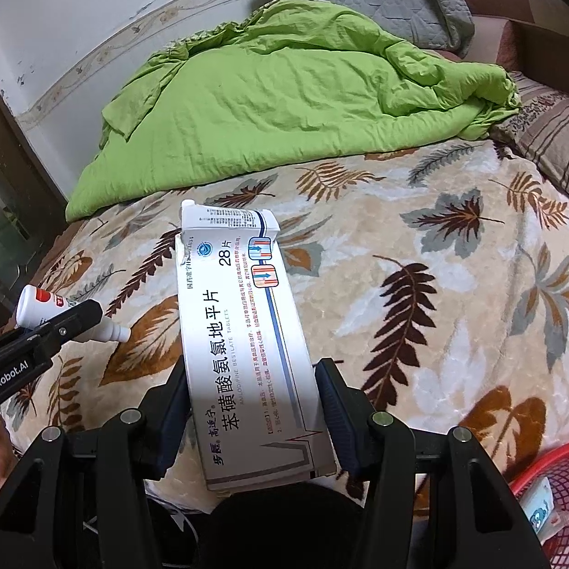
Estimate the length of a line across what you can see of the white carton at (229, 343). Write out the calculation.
True size ≈ 5.0 cm
Edges: (183, 352), (301, 329)
Apparent size = √((301 − 183)² + (352 − 329)²) = 120 px
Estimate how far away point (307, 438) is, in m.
0.097
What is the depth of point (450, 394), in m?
0.171
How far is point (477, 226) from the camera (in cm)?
27.3
